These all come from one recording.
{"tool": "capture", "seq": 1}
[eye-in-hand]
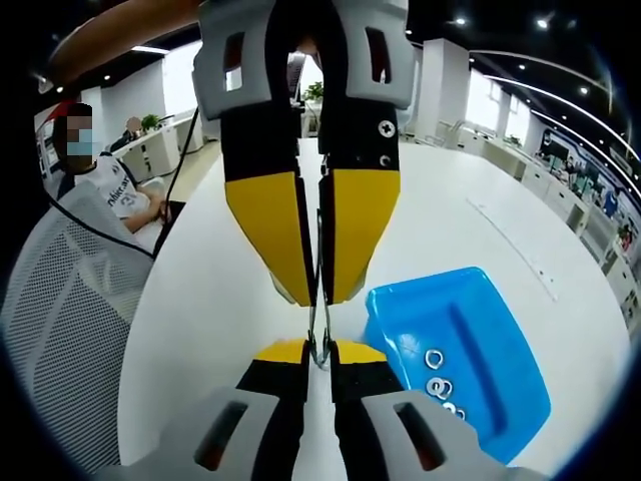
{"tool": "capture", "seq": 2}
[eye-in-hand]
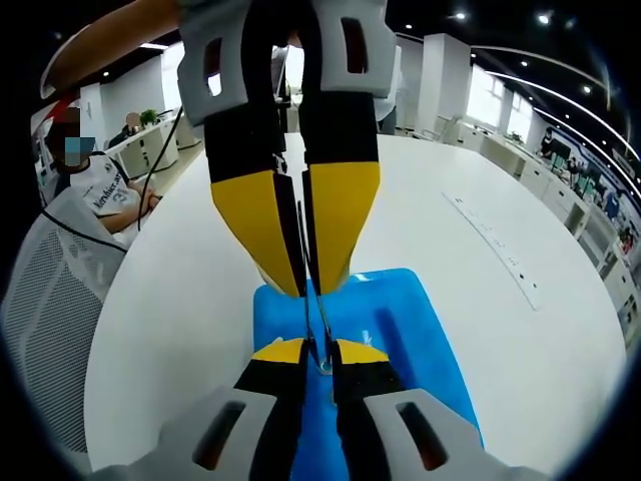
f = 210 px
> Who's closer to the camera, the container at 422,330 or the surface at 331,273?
The surface at 331,273.
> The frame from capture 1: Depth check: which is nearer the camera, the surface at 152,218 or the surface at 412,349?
The surface at 412,349.
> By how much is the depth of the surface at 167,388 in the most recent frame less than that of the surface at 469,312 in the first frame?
0.050 m.
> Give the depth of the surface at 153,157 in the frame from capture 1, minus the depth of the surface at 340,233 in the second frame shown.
2.276 m.
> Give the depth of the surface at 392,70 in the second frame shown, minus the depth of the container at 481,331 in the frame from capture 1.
-0.097 m.
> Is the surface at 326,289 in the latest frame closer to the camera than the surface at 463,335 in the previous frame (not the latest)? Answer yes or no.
Yes.
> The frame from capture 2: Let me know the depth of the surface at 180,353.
Around 0.142 m.
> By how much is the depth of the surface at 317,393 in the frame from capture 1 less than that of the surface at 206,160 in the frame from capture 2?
0.356 m.
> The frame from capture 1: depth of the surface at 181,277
Around 0.208 m.
